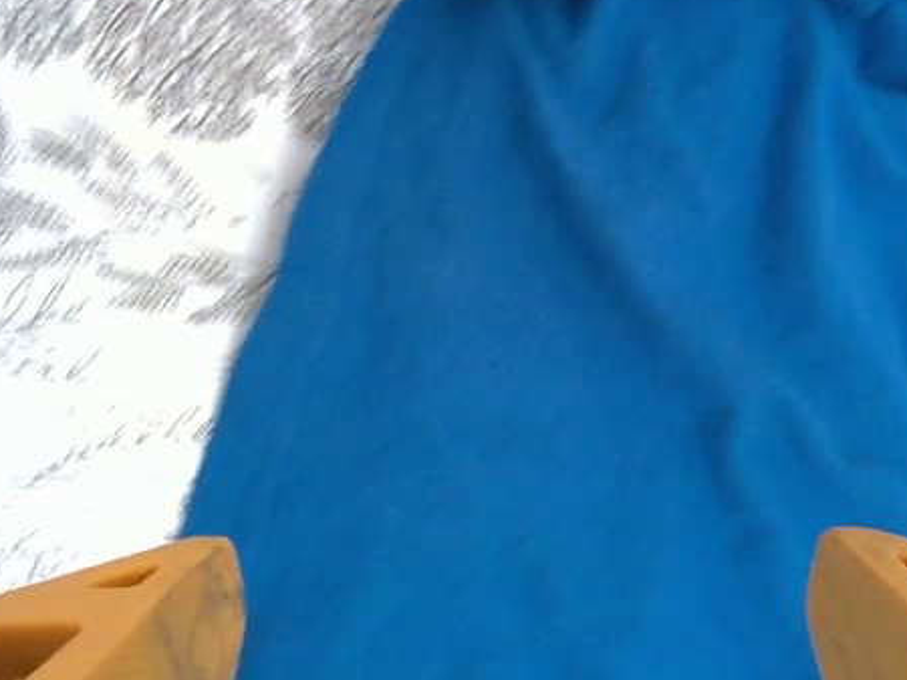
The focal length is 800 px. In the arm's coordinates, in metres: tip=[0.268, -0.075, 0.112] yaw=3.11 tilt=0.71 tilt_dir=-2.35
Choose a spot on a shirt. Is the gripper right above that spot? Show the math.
Shirt: at (682, 295)
Spot straight below the gripper: (310, 457)
Gap right in the image ≈ 0.103 m
Gap up in the image ≈ 0.036 m
Image right, in the arm's axes = (cos(yaw), sin(yaw)) = (cos(3.11), sin(3.11)) = (-1.000, 0.032)
Image up, in the arm's axes = (-sin(yaw), cos(yaw)) = (-0.032, -1.000)
Move = gap right * image right + gap up * image up = 0.103 * (-1.000, 0.032) + 0.036 * (-0.032, -1.000) = (-0.104, -0.033) m
New position = tip + move = (0.268, -0.075) + (-0.104, -0.033) = (0.164, -0.108) m
Length of the move = sqrt((-0.104)^2 + (-0.033)^2) = 0.109 m
Lined up (within 0.02 m)? 0.109 >= 0.02, so no
